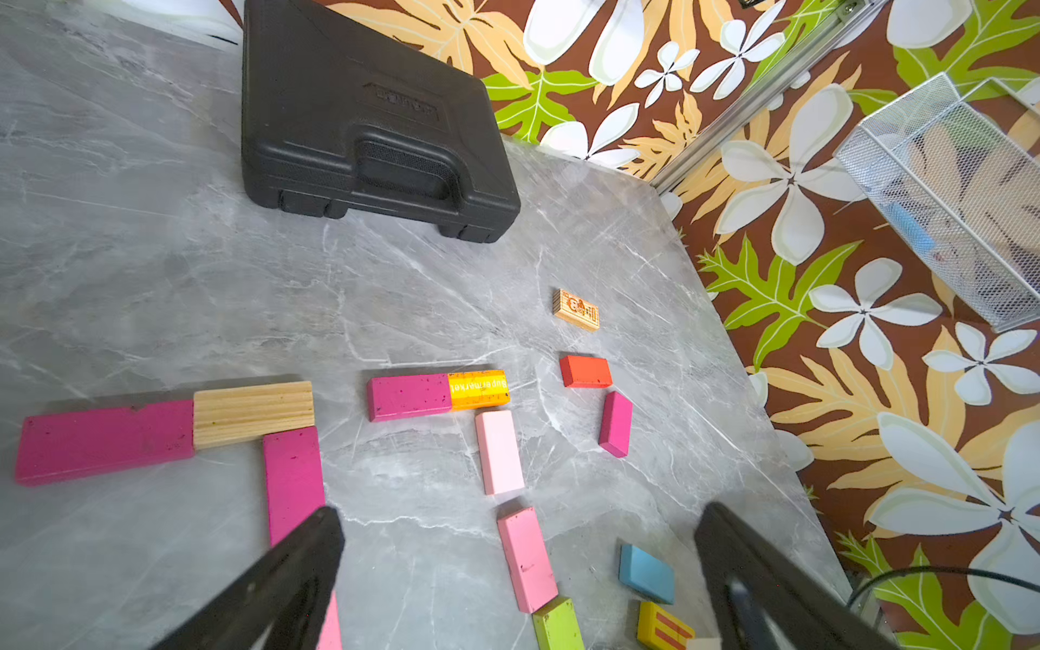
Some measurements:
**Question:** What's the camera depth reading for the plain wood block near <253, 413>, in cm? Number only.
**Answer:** 21.9

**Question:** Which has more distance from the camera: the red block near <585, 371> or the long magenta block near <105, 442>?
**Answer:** red block

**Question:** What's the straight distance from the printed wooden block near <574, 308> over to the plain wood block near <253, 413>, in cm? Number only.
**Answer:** 31.5

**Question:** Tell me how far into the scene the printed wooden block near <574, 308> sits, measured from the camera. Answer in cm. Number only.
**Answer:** 42.9

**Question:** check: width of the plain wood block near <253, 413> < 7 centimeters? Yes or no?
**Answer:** yes

